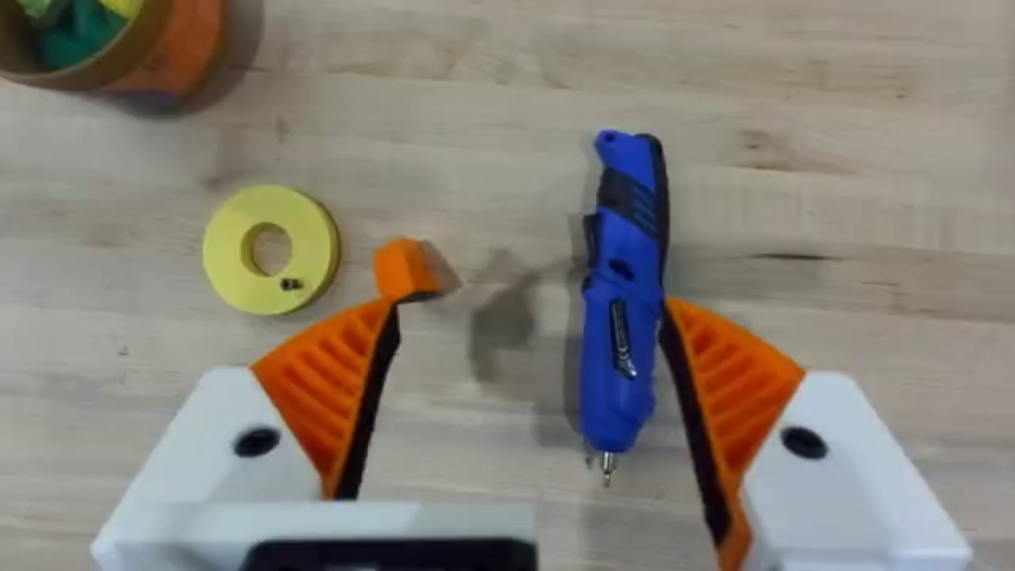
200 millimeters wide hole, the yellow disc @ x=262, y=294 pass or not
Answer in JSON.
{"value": true}
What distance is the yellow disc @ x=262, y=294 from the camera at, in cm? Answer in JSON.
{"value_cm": 39.5}
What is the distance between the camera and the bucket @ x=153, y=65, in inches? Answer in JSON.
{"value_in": 13.7}
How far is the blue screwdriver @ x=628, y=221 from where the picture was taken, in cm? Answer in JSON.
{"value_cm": 36.4}
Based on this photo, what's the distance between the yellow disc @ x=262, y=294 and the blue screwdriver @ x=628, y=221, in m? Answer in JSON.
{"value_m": 0.249}
